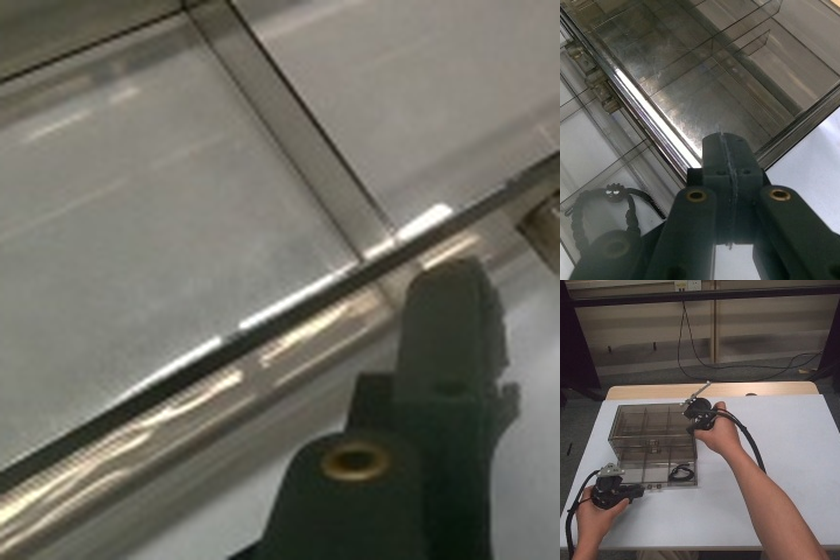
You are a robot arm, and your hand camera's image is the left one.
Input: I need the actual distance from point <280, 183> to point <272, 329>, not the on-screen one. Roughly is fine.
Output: 5cm
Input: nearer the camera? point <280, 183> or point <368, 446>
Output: Point <368, 446>
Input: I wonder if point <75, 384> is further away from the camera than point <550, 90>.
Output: No
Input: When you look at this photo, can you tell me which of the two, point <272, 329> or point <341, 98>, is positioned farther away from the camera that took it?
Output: Point <341, 98>
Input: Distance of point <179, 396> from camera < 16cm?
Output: Yes
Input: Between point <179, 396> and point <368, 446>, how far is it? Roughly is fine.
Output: 3cm
